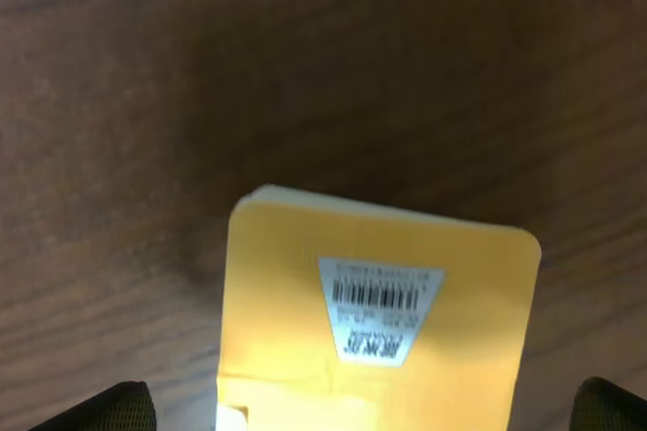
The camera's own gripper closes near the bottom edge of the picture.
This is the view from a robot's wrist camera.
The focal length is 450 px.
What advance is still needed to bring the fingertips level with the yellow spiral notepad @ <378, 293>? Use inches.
1.0

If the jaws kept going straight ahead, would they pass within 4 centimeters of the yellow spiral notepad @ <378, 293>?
yep

